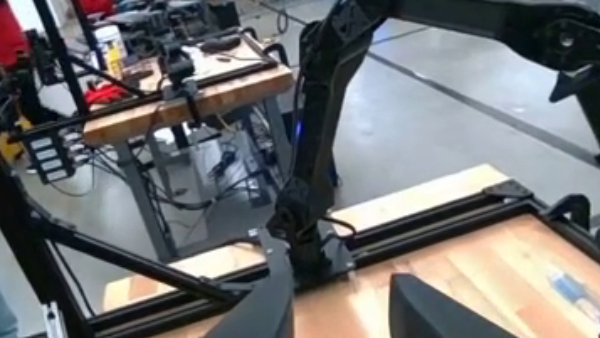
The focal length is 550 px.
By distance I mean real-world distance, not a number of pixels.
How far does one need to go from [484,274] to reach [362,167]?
2322 millimetres

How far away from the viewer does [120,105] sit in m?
2.035

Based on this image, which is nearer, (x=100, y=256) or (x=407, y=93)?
(x=100, y=256)

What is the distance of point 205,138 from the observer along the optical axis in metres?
3.340

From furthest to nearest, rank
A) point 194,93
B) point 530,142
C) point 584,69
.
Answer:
point 530,142
point 194,93
point 584,69

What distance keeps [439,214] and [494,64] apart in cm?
355.6

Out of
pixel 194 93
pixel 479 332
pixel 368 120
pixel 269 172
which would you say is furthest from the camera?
pixel 368 120

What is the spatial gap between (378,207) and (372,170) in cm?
205.1

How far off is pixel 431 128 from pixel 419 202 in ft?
8.137

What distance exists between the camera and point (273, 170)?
265.2 cm

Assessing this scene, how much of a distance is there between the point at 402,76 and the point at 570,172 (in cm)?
199.7

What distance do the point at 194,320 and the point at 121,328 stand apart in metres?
0.110

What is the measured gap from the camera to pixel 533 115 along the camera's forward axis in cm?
320.5

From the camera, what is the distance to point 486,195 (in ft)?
2.977

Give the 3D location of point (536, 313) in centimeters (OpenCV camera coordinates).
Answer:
(29.7, 18.2, 67.2)

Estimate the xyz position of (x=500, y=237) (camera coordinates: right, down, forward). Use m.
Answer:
(0.307, 0.106, 0.830)

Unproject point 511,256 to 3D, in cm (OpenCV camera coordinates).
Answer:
(30.7, 12.7, 78.2)

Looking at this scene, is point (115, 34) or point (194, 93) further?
point (115, 34)

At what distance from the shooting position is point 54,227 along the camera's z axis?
710 mm

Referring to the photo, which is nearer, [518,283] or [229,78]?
[518,283]

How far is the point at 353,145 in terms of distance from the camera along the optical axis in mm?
3364

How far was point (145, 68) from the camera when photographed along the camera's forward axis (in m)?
2.358

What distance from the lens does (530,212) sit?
0.866 meters
